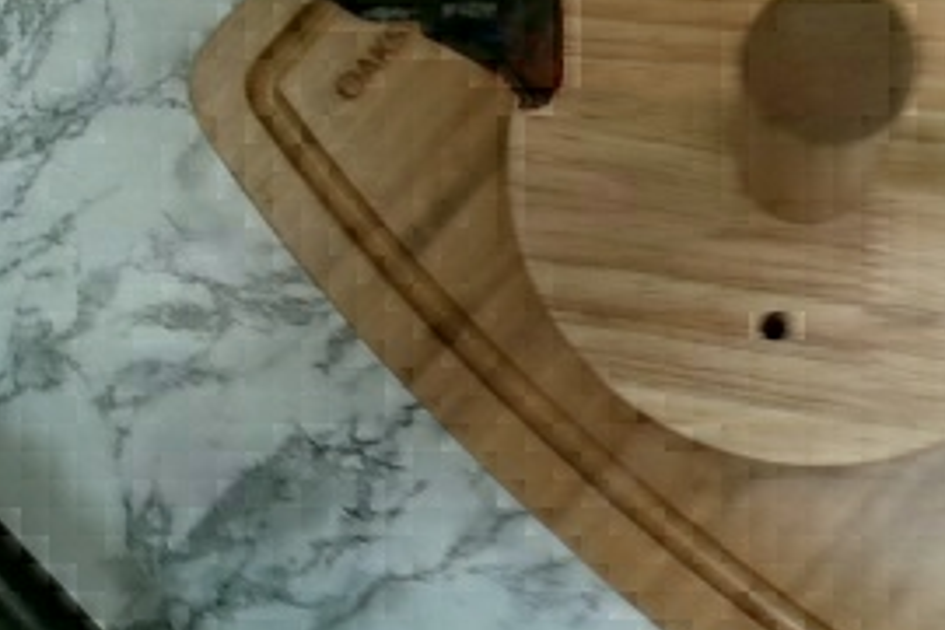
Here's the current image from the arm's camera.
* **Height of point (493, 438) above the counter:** 1.7 cm
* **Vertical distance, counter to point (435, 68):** 1.8 cm
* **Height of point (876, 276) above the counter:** 4.0 cm
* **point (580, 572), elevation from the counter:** 0.0 cm
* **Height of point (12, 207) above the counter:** 0.0 cm
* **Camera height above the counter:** 29.0 cm
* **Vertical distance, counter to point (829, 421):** 3.9 cm
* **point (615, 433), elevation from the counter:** 1.6 cm
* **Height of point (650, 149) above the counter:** 4.1 cm
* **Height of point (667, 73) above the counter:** 4.2 cm
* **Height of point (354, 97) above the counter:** 1.8 cm
